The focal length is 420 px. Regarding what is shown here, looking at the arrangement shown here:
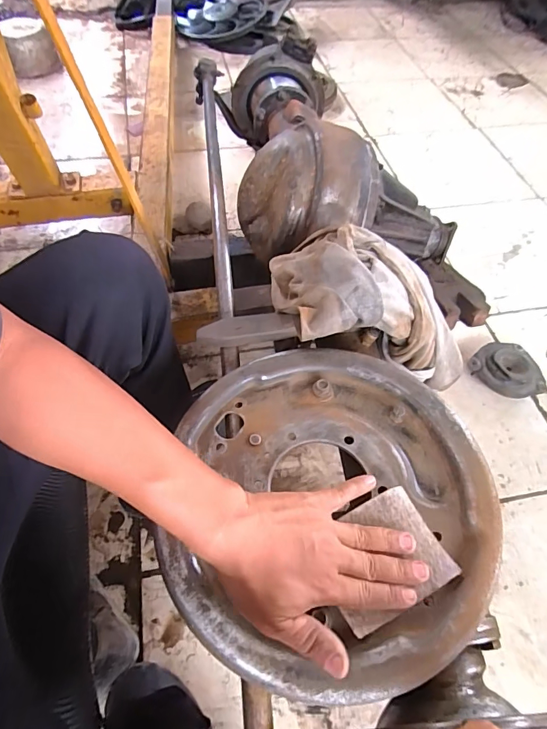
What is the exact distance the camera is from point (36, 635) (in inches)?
16.26

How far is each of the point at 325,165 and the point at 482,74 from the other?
4.478 feet

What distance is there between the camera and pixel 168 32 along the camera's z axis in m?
1.309

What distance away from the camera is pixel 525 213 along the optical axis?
44.98 inches

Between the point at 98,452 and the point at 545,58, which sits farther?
the point at 545,58

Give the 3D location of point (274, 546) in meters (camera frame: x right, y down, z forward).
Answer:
(0.000, 0.132, 0.306)

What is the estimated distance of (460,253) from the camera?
1060 mm

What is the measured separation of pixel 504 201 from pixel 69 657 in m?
1.355

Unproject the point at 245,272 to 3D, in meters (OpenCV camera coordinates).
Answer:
(-0.057, -0.185, 0.836)

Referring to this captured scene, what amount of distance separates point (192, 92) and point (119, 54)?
1.177 ft

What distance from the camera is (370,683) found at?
0.995 ft

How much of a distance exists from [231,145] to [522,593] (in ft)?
4.322

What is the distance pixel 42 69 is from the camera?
1334 mm

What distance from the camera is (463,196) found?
3.924ft

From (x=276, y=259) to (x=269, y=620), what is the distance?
16.33 inches

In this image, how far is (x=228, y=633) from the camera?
323mm

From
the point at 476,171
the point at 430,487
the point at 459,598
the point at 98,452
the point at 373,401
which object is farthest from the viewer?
the point at 476,171

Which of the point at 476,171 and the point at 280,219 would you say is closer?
the point at 280,219

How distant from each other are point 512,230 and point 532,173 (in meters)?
0.264

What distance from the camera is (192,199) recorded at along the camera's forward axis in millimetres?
1115

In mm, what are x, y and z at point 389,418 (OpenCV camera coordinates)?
(118, 55, 428)

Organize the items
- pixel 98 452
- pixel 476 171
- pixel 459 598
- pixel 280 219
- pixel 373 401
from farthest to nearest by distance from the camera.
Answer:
pixel 476 171 > pixel 280 219 > pixel 373 401 > pixel 459 598 > pixel 98 452
